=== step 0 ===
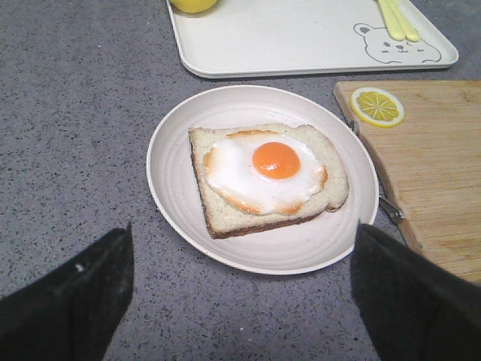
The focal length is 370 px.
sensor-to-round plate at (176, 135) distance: 33.8 centimetres
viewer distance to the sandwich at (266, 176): 30.6 centimetres
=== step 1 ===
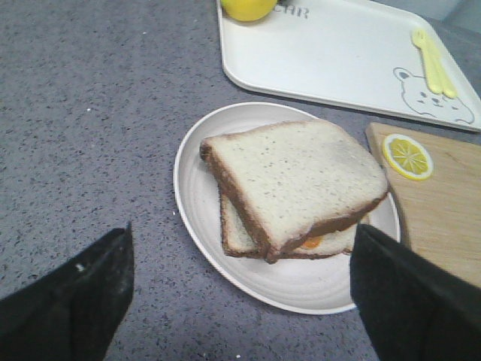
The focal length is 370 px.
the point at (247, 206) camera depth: 26.0 centimetres
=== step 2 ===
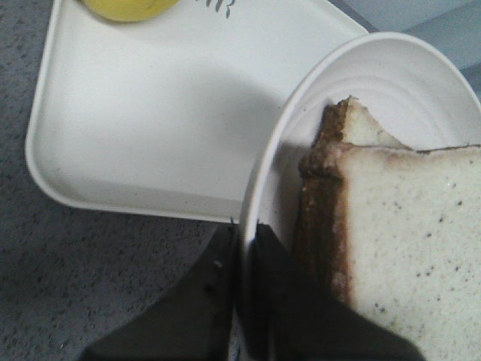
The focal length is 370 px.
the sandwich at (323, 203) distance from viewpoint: 13.7 centimetres
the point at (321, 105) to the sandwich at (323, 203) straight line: 5.4 centimetres
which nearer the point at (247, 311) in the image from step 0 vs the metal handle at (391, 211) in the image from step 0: The point at (247, 311) in the image from step 0
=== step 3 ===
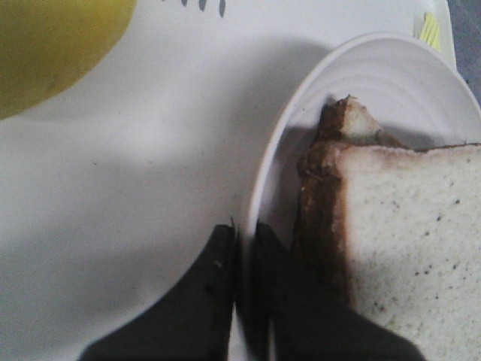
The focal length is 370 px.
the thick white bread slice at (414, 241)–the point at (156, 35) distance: 14.3 centimetres
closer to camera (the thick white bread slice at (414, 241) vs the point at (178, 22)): The thick white bread slice at (414, 241)
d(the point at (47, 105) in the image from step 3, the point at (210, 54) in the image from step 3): 8.6 centimetres
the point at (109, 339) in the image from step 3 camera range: 6.0 centimetres
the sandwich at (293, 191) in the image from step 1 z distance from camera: 27.6 centimetres
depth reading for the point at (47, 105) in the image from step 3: 14.2 centimetres
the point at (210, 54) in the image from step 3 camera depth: 19.4 centimetres
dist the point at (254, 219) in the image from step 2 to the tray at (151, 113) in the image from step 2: 17.8 centimetres
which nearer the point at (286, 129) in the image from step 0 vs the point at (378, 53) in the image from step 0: The point at (286, 129) in the image from step 0
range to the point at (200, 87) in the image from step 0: 40.2 centimetres
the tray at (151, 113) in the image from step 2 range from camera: 26.7 centimetres
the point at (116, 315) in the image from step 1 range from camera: 9.2 centimetres
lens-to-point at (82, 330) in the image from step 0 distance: 7.8 centimetres
